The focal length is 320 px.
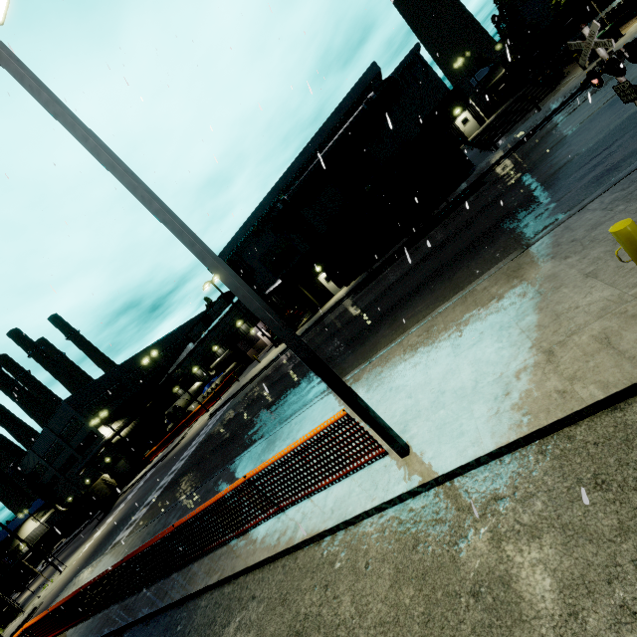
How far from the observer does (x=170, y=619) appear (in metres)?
7.18

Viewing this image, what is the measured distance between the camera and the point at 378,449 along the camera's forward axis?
18.2 ft

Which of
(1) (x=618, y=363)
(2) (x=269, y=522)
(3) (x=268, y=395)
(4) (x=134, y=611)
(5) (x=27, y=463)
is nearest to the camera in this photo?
(1) (x=618, y=363)

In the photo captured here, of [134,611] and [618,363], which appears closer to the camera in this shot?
[618,363]

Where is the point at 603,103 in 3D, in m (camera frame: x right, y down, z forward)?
(11.62, -8.78, 12.98)

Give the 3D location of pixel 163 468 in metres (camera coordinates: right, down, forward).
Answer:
(-15.13, 14.65, 31.14)

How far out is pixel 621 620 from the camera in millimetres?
2281

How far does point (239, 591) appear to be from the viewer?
602 centimetres

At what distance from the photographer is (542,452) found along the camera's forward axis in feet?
12.0

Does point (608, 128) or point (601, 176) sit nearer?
point (601, 176)

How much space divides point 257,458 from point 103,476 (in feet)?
161

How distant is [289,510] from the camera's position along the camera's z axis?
662 centimetres

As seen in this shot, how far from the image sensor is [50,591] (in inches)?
977

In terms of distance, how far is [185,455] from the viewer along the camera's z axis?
26500mm

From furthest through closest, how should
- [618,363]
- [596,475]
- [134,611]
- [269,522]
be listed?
1. [134,611]
2. [269,522]
3. [618,363]
4. [596,475]

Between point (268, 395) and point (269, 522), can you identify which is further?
point (268, 395)

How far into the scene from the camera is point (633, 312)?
3.99 metres

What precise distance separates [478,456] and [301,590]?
3.40m

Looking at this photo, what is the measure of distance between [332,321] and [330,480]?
16117mm

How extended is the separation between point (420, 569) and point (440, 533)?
0.45 m

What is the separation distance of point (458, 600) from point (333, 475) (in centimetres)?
339

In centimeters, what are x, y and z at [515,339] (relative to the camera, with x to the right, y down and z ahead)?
(328, 36, 531)

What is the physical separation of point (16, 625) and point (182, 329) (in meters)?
51.0
